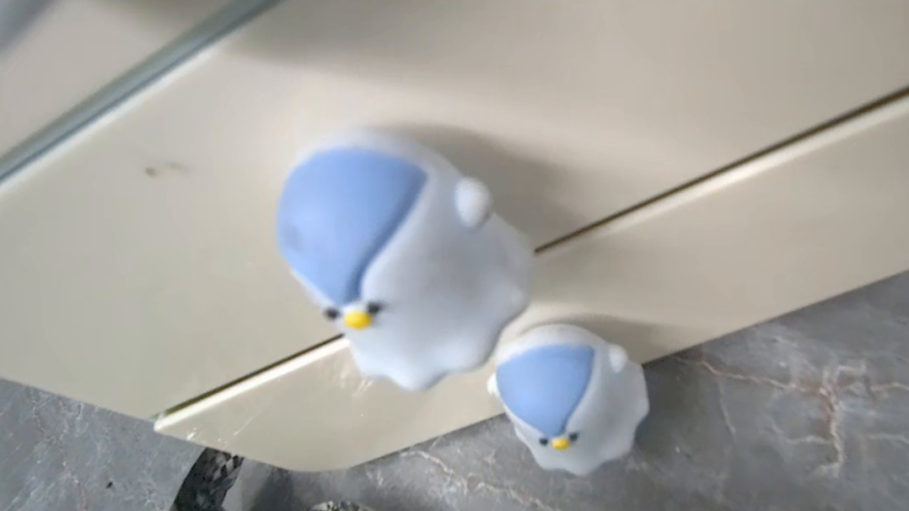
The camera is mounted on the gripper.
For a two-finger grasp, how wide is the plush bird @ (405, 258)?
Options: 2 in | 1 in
1 in

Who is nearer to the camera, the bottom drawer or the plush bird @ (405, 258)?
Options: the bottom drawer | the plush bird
the plush bird

